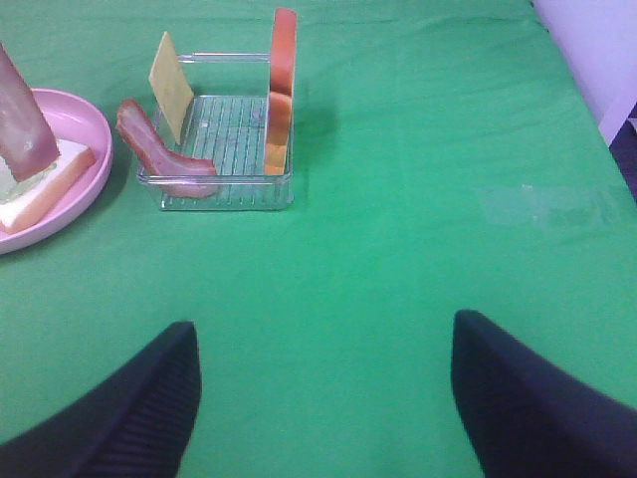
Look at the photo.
[request] For the point at (191, 140) and the point at (571, 341), whose distance to the camera is larger?
[reply] The point at (191, 140) is farther.
[request] camera distance: the point at (126, 113) less than the point at (587, 430)? Answer yes or no.
[reply] No
[request] For this photo, is the point at (200, 203) or the point at (235, 25) closer to the camera?
[reply] The point at (200, 203) is nearer.
[request] Compute the norm of the vector from the point at (235, 25) to the point at (191, 140). Report lengths in millimetres.
[reply] The distance is about 229 mm.
[request] What's the distance to the point at (473, 242) from the camera position? Report lengths in millimetres.
[reply] I'd estimate 444 mm.
